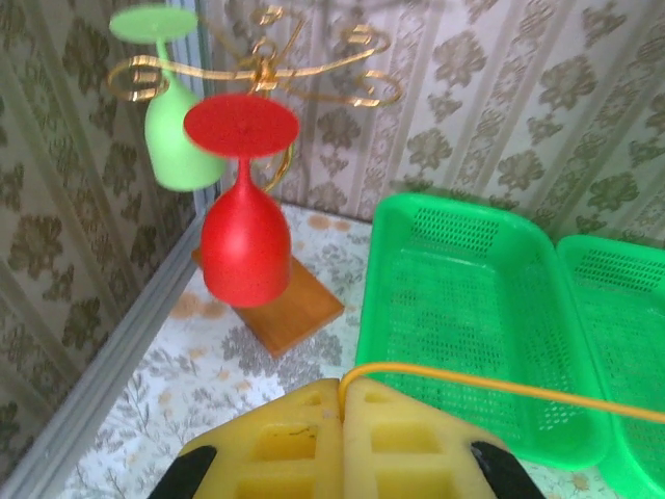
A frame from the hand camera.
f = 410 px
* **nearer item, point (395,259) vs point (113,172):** point (113,172)
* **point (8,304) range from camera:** 382 mm
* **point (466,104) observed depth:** 559 mm
